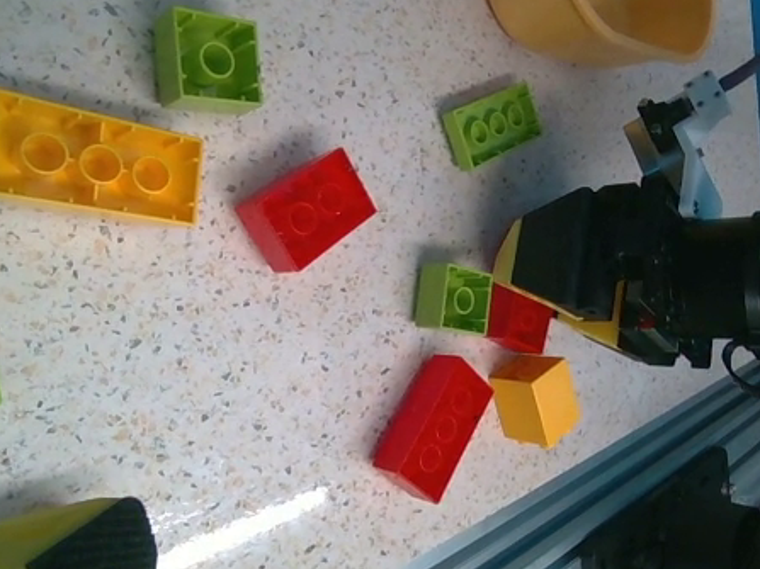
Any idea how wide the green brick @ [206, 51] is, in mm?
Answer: 35 millimetres, roughly.
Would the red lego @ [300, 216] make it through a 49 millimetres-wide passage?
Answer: Yes
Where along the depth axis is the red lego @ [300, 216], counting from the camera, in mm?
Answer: 262 millimetres, roughly.
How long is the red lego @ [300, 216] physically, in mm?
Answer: Estimated 50 millimetres.
